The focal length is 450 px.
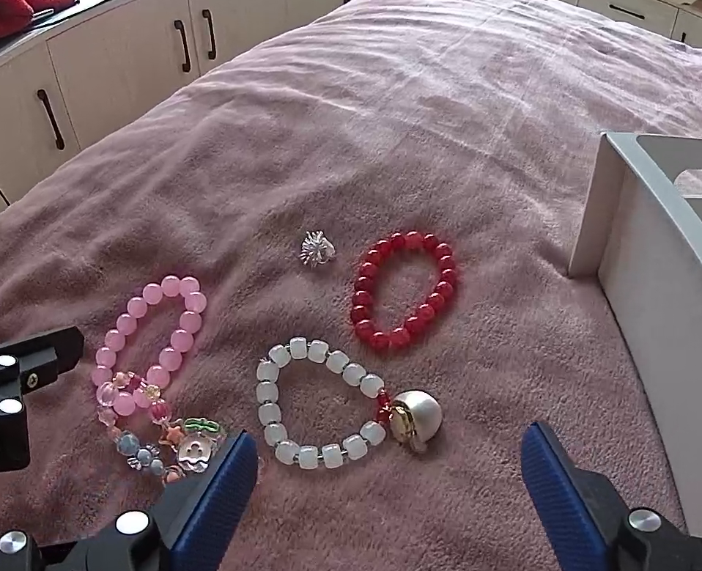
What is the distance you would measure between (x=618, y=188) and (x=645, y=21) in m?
1.538

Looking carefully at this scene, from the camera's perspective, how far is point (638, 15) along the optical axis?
1.114 m

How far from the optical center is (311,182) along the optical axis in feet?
0.949

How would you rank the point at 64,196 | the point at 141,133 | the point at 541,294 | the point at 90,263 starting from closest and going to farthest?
the point at 541,294 → the point at 90,263 → the point at 64,196 → the point at 141,133

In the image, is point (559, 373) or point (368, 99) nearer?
point (559, 373)

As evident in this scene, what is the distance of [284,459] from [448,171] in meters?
0.212

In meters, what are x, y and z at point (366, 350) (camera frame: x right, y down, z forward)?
(0.008, 0.031, 0.217)

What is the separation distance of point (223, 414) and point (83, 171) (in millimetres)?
262

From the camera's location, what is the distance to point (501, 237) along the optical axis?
25.7 centimetres

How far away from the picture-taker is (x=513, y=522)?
15.3 cm

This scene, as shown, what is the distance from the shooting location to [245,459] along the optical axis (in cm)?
10.6

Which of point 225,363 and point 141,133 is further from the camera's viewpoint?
point 141,133

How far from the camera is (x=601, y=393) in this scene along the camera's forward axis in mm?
188

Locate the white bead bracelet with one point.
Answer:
(319, 403)

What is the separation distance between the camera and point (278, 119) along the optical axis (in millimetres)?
345

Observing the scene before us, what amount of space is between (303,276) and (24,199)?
0.287 metres

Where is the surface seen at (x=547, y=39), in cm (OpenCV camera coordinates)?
(24.8, -32.9, 48.7)

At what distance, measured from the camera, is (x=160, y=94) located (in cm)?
87.7

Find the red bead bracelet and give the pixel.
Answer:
(407, 289)
